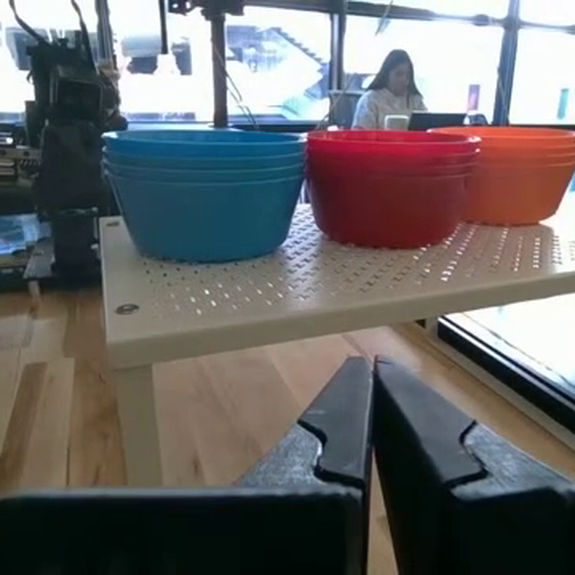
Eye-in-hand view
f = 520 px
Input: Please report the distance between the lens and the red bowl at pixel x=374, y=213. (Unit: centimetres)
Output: 30.5 cm
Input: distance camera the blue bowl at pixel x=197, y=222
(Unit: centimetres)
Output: 25.8 cm
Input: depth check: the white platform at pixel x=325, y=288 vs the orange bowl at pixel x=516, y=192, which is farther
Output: the orange bowl
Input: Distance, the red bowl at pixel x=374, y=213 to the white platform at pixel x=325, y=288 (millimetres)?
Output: 73 mm
